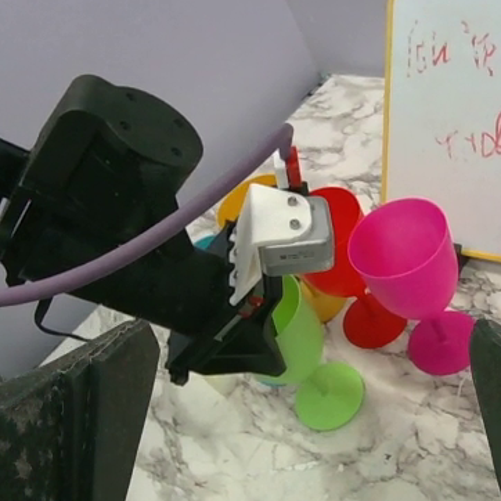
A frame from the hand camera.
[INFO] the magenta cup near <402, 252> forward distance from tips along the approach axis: 0.24 m
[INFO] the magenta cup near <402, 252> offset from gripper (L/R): right by 0.07 m
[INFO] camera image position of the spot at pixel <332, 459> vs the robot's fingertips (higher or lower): lower
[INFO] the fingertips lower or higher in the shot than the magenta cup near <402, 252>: lower
